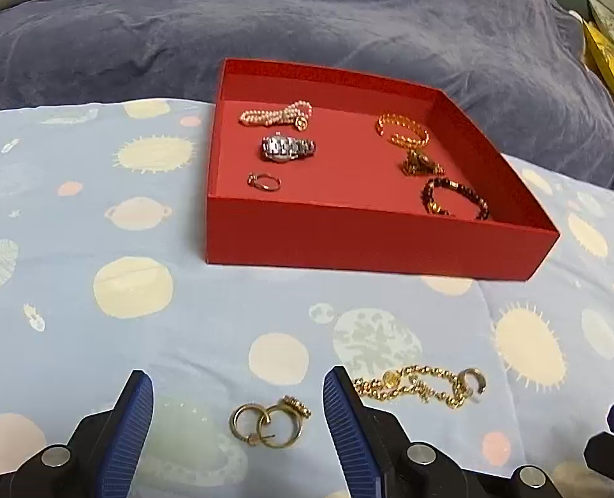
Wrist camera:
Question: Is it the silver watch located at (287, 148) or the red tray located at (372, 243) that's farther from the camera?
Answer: the silver watch

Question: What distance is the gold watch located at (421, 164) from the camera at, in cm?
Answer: 34.1 centimeters

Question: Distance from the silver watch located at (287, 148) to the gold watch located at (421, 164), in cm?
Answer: 12.2 centimeters

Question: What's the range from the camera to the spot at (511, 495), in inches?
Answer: 2.6 inches

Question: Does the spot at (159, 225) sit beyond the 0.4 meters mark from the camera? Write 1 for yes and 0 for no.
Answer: 0

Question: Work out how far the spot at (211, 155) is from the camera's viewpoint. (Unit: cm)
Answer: 22.3 centimeters

